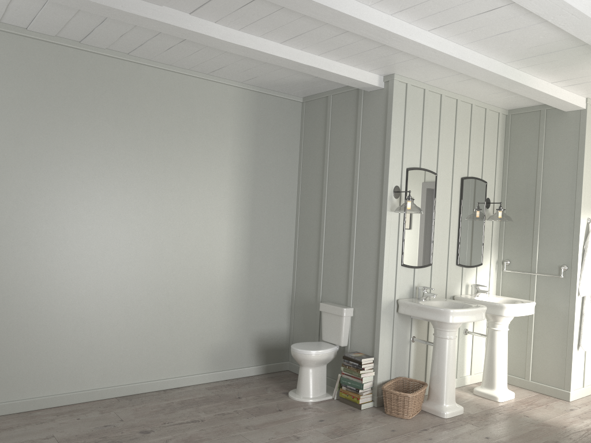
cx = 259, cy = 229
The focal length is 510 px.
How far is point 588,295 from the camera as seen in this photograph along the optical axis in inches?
186

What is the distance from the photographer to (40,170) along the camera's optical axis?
12.4 feet

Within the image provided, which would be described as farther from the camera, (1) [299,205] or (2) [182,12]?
(1) [299,205]

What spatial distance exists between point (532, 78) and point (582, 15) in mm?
1421

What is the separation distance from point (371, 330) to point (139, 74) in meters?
2.88

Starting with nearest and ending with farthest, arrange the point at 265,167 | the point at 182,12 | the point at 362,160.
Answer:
the point at 182,12, the point at 362,160, the point at 265,167

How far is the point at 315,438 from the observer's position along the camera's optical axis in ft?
11.7

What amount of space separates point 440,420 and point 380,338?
77 cm

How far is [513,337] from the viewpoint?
202 inches

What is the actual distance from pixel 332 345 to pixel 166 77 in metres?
2.73

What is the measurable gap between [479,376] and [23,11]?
507cm

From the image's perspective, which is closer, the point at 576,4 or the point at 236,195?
the point at 576,4

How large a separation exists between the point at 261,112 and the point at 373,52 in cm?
142

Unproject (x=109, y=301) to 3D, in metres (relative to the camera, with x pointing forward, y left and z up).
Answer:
(4.11, 1.21, -0.58)

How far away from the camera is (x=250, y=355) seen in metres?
4.94

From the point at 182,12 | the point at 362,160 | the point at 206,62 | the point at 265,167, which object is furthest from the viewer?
the point at 265,167

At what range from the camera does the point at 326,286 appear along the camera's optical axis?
4.80m

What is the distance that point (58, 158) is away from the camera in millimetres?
3835

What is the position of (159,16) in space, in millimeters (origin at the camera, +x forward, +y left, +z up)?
(3119, 615, 1303)

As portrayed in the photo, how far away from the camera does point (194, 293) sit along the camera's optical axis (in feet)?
14.9

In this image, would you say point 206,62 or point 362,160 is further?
point 362,160

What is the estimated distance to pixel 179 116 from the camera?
440cm

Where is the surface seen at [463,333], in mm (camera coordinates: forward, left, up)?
(4965, -1984, -1009)
